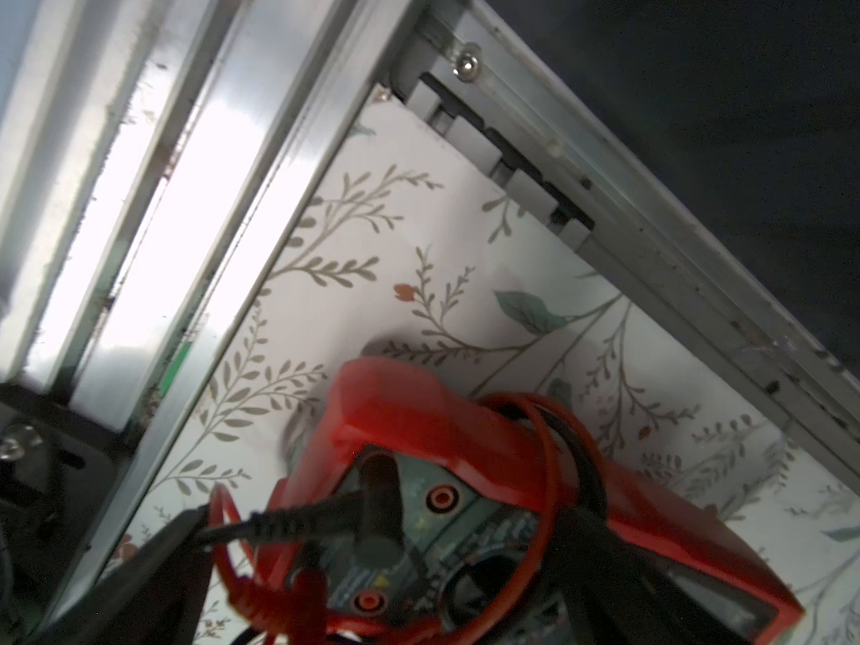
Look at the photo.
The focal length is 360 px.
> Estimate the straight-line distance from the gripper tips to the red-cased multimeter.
1.2 inches
